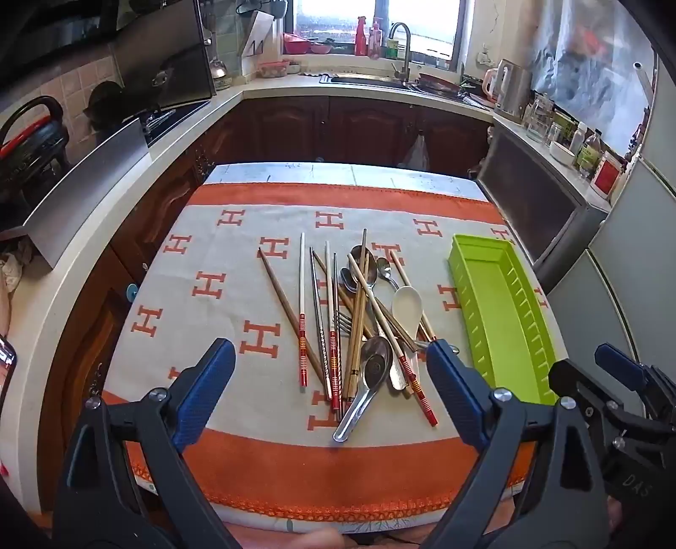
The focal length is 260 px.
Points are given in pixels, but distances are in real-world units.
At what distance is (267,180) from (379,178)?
9.69 inches

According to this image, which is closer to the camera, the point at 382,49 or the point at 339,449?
the point at 339,449

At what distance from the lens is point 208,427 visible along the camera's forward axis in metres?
0.214

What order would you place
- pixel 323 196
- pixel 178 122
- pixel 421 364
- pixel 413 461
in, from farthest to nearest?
pixel 178 122 > pixel 323 196 > pixel 421 364 > pixel 413 461

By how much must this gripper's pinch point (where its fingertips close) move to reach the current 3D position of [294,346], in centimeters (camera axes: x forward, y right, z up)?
(15.9, -4.2, -5.9)

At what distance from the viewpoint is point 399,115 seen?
0.914 meters

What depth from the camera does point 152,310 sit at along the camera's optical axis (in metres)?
0.302

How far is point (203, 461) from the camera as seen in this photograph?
0.187 m

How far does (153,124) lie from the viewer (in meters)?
0.560

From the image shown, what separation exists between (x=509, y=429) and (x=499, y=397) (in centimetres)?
1.5

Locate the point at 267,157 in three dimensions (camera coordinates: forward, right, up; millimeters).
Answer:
(1051, -281, 471)

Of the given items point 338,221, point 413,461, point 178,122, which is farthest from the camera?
point 178,122

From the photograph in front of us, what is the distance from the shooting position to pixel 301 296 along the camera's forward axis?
0.331 metres

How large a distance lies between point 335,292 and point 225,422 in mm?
208

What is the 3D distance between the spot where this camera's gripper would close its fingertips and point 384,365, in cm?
16.2

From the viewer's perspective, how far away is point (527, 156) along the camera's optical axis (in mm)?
692

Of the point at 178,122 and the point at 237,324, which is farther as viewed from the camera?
the point at 178,122

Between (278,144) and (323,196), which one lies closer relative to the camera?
(323,196)

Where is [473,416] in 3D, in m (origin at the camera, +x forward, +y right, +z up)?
(0.064, 0.046, -0.049)

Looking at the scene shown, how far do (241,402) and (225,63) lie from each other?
49.54 inches

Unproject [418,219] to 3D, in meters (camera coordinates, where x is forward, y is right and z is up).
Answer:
(0.453, 0.159, 0.083)

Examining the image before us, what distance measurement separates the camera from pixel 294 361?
0.907 feet

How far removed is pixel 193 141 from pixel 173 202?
0.563 ft

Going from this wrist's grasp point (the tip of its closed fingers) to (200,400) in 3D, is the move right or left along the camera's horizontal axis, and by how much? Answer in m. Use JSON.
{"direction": "left", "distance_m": 0.048}

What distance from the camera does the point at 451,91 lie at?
37.50 inches

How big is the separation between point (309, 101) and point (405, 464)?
1.092 metres

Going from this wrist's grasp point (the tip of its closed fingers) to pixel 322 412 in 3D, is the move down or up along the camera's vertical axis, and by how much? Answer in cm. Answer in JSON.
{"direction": "down", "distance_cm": 11.9}
